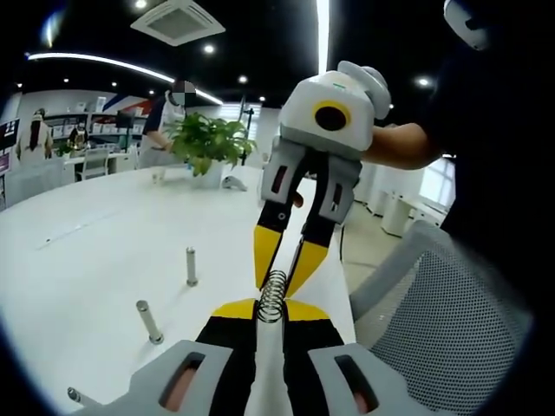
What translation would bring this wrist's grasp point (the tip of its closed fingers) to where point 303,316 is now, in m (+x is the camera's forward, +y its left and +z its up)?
(-0.035, -0.011, 0.008)

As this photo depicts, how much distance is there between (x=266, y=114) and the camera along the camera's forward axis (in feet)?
15.065

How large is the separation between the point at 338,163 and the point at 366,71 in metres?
0.087

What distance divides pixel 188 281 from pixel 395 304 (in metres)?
0.296

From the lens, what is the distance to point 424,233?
195 millimetres

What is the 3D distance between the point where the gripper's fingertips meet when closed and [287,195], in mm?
80

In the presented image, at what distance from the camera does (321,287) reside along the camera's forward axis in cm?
27.1

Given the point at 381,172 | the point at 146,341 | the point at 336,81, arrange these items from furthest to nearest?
the point at 381,172 → the point at 146,341 → the point at 336,81

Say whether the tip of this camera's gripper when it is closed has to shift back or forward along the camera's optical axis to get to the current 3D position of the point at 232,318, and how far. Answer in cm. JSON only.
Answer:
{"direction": "back", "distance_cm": 3.7}

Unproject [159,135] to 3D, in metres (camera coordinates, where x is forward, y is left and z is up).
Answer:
(1.033, 0.824, 0.563)

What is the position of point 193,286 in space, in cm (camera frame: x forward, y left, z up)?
(22.3, 11.2, -10.0)

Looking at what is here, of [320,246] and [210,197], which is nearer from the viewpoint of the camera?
[320,246]

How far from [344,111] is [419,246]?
21.6 cm

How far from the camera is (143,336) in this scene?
12.3 cm

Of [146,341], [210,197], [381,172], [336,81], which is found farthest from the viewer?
[381,172]

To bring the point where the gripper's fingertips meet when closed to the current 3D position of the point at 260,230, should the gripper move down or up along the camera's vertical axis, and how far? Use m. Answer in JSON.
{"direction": "up", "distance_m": 0.046}

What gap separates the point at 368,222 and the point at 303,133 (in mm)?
4159

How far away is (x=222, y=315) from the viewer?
0.264 feet

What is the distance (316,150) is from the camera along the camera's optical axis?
0.152 m

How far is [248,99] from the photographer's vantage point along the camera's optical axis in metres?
4.432

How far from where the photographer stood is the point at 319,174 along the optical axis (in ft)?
0.535

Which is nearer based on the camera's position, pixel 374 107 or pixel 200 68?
pixel 374 107

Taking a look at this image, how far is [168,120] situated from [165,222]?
1128mm

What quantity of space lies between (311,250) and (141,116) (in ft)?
17.263

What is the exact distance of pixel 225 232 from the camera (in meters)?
0.396

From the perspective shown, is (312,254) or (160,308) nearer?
(312,254)

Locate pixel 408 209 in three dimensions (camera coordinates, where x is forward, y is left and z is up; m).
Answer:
(2.965, -2.693, 0.105)
